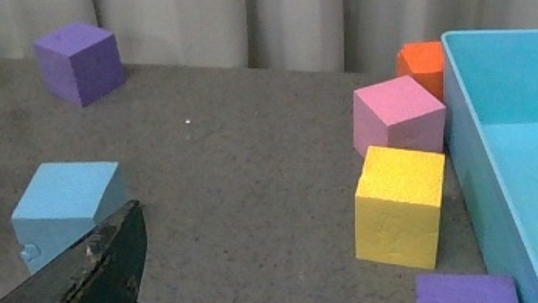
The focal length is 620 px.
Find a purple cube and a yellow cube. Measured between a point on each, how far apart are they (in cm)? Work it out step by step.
Purple cube: pixel (78, 55), depth: about 62.9 cm
Yellow cube: pixel (399, 195), depth: about 43.3 cm
Gap in the image plane: about 32.5 cm
Depth gap = 62.9 - 43.3 = 19.6 cm
Total distance = sqrt(gap in the image plane^2 + depth gap^2) = sqrt(32.5^2 + 19.6^2) = 38.0 cm
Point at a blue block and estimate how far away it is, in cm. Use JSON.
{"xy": [72, 196], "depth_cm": 43.1}
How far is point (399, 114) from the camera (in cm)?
52.1
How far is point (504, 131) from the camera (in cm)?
60.2
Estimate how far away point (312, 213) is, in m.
0.508
